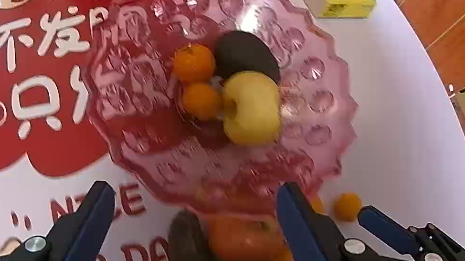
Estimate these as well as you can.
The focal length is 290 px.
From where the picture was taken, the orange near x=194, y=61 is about 300 millimeters away.
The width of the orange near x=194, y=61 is 44 millimeters.
